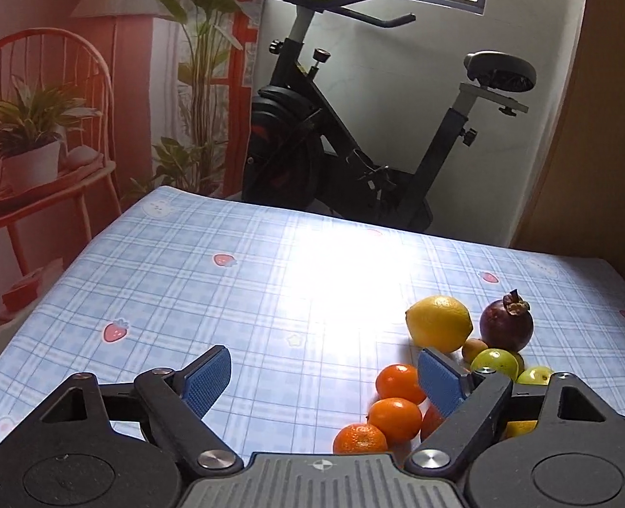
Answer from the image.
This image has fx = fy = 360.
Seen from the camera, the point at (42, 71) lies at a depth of 49.6 centimeters.
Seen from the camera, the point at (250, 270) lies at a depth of 40.9 centimeters.
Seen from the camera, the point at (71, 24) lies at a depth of 49.6 centimeters.
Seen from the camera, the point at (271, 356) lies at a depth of 31.0 centimeters.
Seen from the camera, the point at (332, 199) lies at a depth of 122.7 centimeters.
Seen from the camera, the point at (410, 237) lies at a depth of 52.7 centimeters.
